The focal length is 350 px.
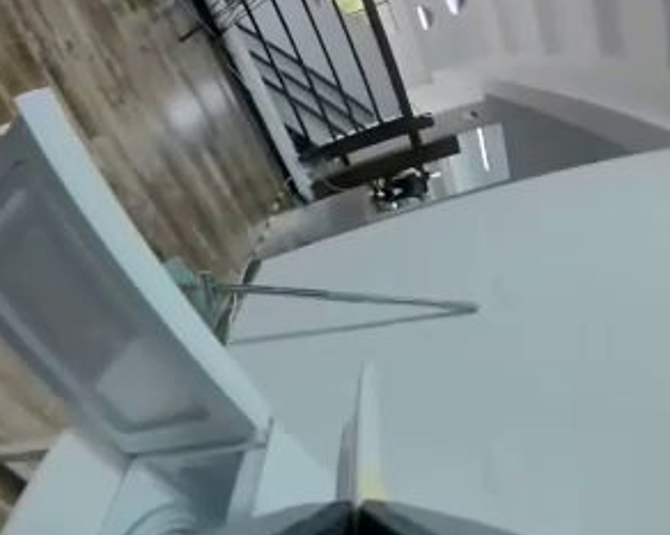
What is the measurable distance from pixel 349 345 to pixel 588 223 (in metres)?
0.824

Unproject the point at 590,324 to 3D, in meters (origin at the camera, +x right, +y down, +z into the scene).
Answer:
(0.556, 0.108, 0.636)

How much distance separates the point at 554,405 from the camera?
0.529 meters

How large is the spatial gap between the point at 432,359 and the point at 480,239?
0.514 metres

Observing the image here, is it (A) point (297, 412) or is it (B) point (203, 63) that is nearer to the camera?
(A) point (297, 412)

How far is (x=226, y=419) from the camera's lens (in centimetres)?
30.9

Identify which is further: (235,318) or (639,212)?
(235,318)

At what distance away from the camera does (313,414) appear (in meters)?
0.741

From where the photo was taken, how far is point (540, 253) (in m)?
0.904

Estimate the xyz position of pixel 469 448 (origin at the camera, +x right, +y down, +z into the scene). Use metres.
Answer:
(0.236, 0.314, 0.527)

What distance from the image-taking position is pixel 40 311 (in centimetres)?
28.8

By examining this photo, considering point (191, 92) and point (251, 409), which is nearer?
point (251, 409)

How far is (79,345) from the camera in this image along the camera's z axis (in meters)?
0.302

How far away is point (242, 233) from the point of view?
1900mm

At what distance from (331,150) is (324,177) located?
0.257m

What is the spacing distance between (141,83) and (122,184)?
0.652 metres

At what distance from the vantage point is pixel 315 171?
2839 mm

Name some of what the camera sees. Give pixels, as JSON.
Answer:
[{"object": "plate", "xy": [359, 423]}]
